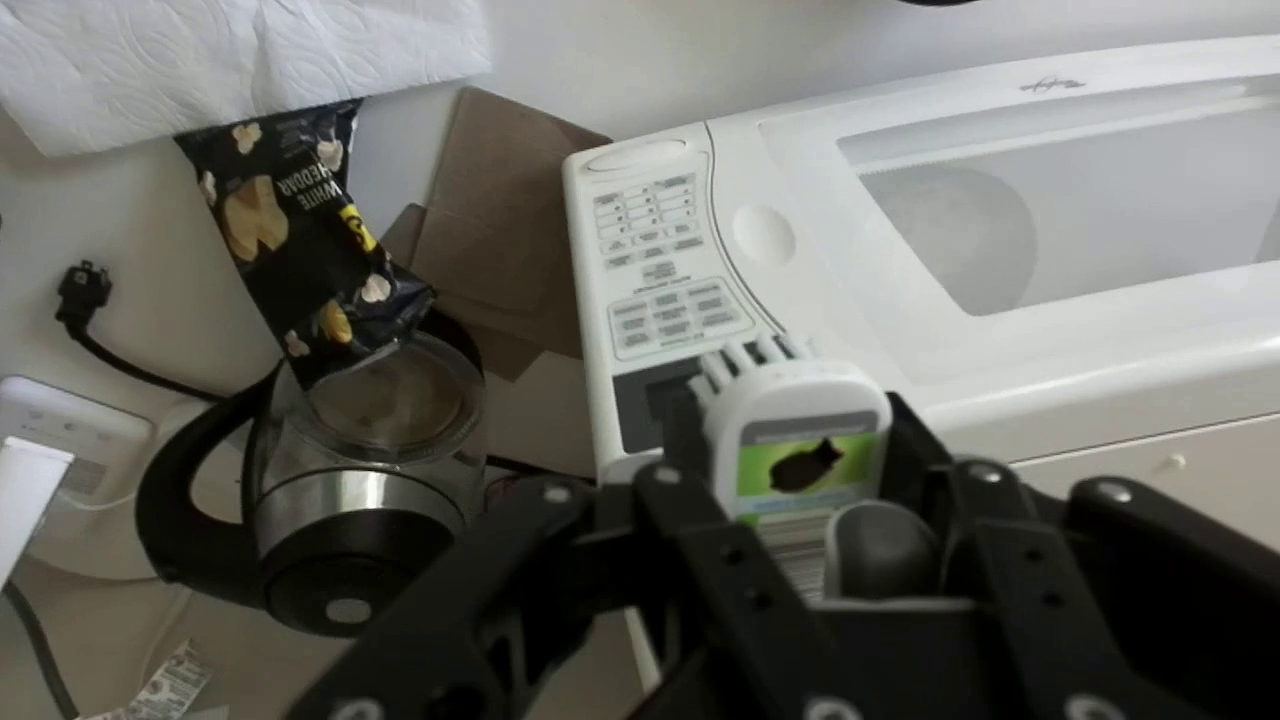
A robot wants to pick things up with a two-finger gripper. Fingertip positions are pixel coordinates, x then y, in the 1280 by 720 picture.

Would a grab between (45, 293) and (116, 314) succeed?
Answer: Yes

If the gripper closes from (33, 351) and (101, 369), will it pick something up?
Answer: No

